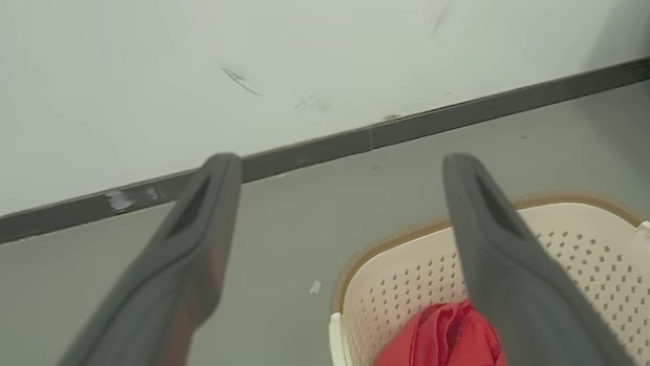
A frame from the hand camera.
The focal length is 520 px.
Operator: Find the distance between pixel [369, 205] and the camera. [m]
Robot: 0.645 m.
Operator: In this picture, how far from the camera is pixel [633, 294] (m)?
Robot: 0.445 m.
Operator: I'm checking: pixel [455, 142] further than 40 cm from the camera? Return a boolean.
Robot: True
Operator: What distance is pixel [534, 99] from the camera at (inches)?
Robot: 28.0 in.
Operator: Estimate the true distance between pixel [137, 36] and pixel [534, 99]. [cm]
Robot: 53.1 cm.
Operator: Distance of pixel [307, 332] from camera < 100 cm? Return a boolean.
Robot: True
